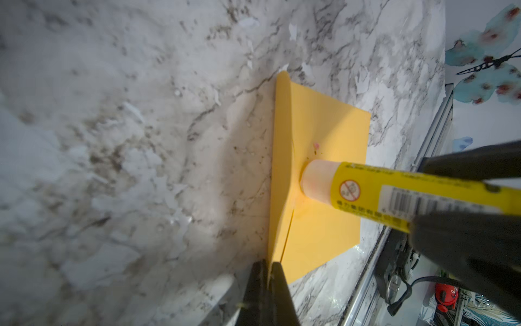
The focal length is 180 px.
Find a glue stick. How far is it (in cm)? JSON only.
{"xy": [384, 195], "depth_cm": 7.0}
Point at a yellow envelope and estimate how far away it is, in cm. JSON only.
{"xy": [321, 128], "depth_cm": 10.8}
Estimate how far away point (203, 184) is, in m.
0.074
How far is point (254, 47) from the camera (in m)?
0.082
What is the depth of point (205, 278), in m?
0.079
